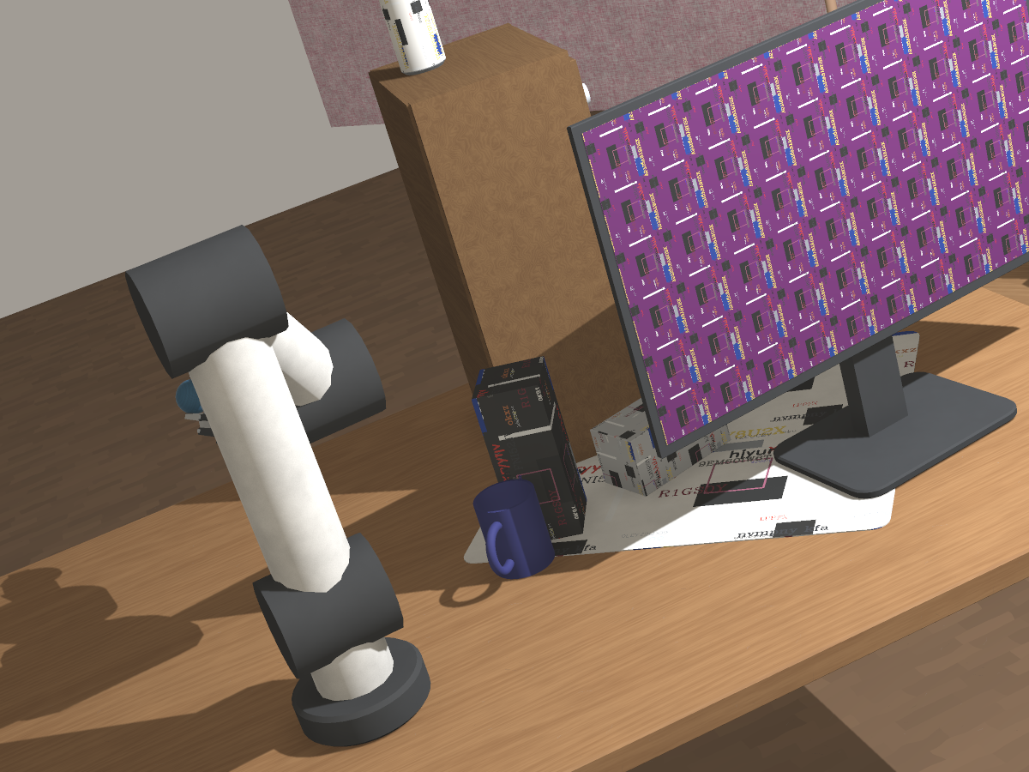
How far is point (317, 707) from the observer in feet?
4.828

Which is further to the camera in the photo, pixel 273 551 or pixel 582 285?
pixel 582 285

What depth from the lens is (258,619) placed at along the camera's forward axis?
172.6 centimetres

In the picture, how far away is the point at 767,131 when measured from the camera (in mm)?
1518

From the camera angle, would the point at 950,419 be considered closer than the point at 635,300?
No

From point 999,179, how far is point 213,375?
2.821ft

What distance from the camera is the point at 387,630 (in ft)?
4.791

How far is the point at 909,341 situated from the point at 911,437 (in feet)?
0.835

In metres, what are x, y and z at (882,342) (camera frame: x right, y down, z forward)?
(0.386, -0.045, 1.664)

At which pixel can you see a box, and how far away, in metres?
(531, 440), 1.650 metres

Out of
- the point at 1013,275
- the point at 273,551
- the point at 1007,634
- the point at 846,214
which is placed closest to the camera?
the point at 273,551

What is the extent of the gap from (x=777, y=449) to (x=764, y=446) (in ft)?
0.123

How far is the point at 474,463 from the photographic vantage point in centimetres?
192.4

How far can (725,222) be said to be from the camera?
1520 millimetres

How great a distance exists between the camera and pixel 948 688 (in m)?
2.495

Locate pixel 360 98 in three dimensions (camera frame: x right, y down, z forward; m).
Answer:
(-0.686, -1.282, 7.065)

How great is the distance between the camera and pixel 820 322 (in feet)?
5.263

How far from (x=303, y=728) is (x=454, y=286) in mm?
563
